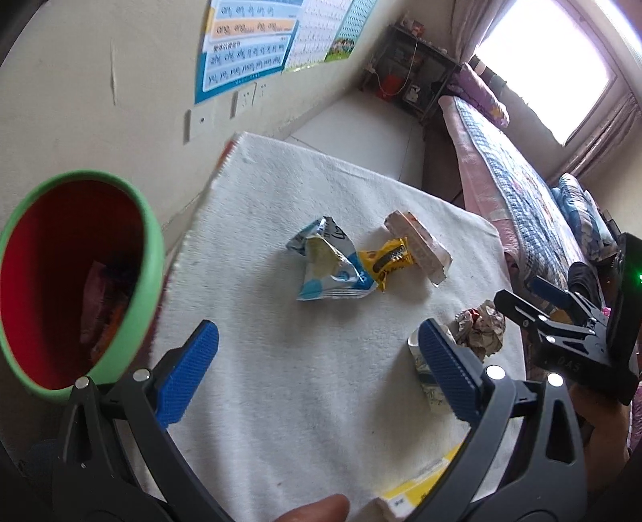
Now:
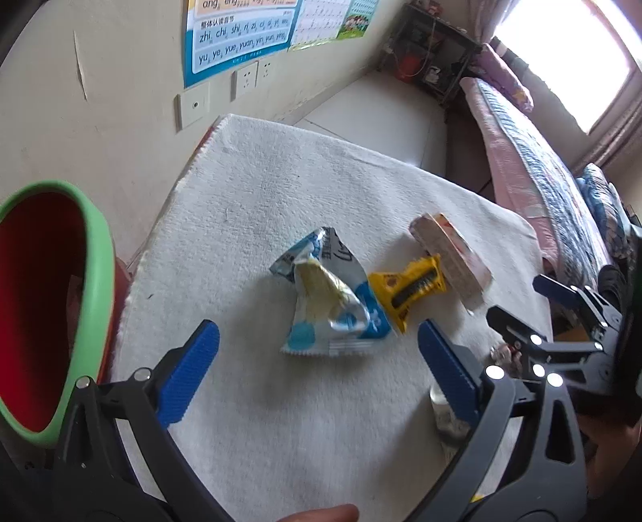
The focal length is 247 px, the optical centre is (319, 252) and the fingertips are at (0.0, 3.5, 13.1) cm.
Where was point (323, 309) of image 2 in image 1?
[326, 269]
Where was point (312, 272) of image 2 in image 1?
[318, 243]
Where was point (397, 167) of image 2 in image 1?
[376, 179]
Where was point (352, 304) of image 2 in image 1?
[346, 264]
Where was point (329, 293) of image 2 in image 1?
[330, 258]
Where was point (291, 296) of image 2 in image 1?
[301, 264]
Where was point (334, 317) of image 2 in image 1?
[334, 273]
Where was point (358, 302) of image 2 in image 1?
[351, 264]
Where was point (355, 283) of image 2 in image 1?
[348, 253]
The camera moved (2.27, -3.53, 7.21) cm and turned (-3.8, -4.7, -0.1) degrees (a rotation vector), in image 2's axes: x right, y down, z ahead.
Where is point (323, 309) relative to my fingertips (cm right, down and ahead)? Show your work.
Match in image 1: (326, 269)
Lens distortion: small
With the camera's turn undone = (326, 269) rotated by (3.8, 4.7, 0.1) degrees = (346, 253)
Parallax in y = 253 - 309 = -56 px
Pixels from centre = 253 - 252 = 1 px
Depth = (focal length × move down - pixels from centre × move ahead) / parallax = (247 × (-3.53) - 1 × 7.21) / (-56) = (-871.91 - 7.21) / (-56) = -879.12 / (-56) = 15.7 cm
Right of the camera = (x - centre x) × depth / focal length = (323 - 319) × 15.7 / 247 = 0.3 cm
Down from the camera = (y - centre y) × depth / focal length = (309 - 252) × 15.7 / 247 = 3.6 cm
Offset = (right, down, depth) - fingertips = (0.3, 3.6, 15.7) - (0.0, 3.5, 13.1) = (0.3, 0.1, 2.6) cm
Between the fingers? no
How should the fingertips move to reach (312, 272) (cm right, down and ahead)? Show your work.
Match in image 1: (318, 243)
Lens distortion: small
With the camera's turn undone = (318, 243) rotated by (3.8, 4.7, 0.1) degrees = (338, 226)
Parallax in y = 226 - 272 = -46 px
Pixels from centre = 226 - 252 = -26 px
Depth = (focal length × move down - pixels from centre × move ahead) / parallax = (247 × (-3.53) - (-26) × 7.21) / (-46) = (-871.91 - (-187.46)) / (-46) = -684.45 / (-46) = 14.9 cm
Right of the camera = (x - centre x) × depth / focal length = (312 - 319) × 14.9 / 247 = -0.4 cm
Down from the camera = (y - centre y) × depth / focal length = (272 - 252) × 14.9 / 247 = 1.2 cm
Offset = (right, down, depth) - fingertips = (-0.4, 1.2, 14.9) - (0.0, 3.5, 13.1) = (-0.4, -2.3, 1.8) cm
Between the fingers? no
